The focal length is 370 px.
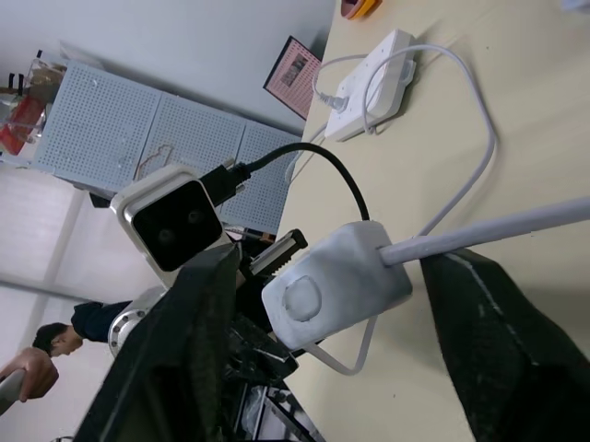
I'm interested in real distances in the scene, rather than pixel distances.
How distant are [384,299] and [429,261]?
0.048 ft

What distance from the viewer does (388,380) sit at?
26.6 cm

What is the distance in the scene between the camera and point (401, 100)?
0.375 metres

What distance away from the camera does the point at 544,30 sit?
22.4 cm

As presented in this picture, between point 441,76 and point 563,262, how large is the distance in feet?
0.680

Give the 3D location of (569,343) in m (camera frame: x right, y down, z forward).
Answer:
(0.049, 0.021, 0.062)

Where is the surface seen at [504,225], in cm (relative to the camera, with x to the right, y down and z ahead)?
(4.6, 0.1, 7.7)

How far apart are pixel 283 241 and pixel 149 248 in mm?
73

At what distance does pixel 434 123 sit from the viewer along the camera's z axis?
308mm

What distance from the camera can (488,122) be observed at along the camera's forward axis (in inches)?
9.67

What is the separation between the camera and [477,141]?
25.2 cm

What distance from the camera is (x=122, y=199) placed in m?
0.179

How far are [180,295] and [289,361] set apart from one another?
64 mm

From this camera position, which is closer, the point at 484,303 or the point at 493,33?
the point at 484,303

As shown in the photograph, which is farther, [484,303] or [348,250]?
[348,250]

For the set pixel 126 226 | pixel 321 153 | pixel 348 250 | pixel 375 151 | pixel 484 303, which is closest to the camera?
pixel 484 303

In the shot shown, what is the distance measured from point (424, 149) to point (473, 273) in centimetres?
26.4

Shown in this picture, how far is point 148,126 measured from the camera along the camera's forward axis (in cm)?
150.8

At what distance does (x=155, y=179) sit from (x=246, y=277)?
0.070 metres

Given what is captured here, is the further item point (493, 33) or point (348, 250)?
point (493, 33)

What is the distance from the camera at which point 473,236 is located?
7.9 cm

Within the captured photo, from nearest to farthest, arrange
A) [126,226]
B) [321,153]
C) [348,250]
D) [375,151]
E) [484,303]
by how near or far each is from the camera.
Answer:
[484,303]
[348,250]
[126,226]
[321,153]
[375,151]

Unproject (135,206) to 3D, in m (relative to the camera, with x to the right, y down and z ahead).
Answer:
(-0.076, -0.007, 0.177)
